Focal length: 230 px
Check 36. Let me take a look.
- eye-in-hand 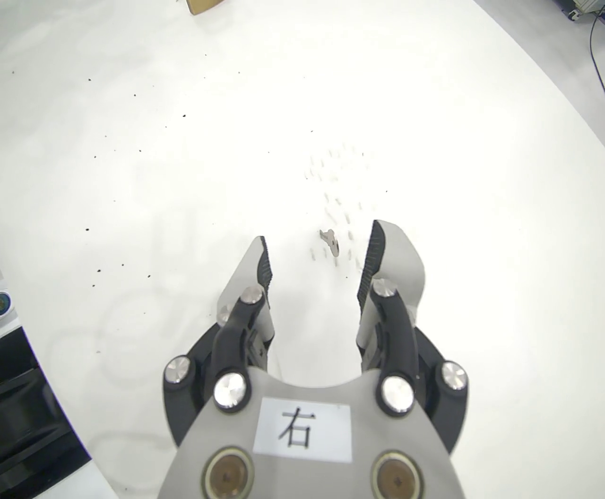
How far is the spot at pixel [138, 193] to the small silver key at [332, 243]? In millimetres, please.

Roughly 158 mm

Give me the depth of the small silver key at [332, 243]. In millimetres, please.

Roughly 172 mm

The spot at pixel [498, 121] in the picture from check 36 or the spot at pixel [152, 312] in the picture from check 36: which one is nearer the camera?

The spot at pixel [152, 312] in the picture from check 36

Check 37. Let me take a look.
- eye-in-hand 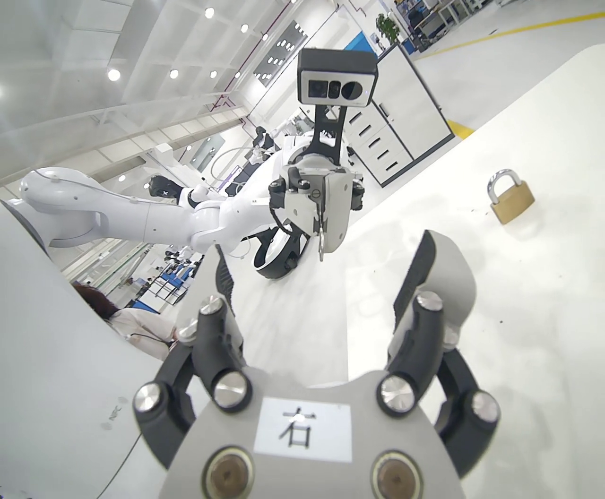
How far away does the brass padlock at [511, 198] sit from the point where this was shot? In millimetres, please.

Roughly 253 mm

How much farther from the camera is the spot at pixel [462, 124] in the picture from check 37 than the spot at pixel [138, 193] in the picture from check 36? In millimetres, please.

1759 mm

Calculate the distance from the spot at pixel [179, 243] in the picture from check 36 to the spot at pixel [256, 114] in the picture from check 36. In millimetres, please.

Roughly 125 mm

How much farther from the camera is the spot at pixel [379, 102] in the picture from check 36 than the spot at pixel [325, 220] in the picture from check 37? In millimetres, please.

41 mm

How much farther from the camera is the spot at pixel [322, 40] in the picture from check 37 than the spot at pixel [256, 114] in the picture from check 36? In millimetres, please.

4725 mm

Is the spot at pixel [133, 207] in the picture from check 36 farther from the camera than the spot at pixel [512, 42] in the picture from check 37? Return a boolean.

False

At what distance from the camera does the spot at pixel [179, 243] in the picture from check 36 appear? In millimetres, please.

Roughly 165 mm

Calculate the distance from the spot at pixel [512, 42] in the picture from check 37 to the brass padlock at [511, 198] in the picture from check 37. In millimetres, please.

Roughly 3449 mm

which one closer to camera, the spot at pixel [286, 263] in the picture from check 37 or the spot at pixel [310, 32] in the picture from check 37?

The spot at pixel [286, 263] in the picture from check 37

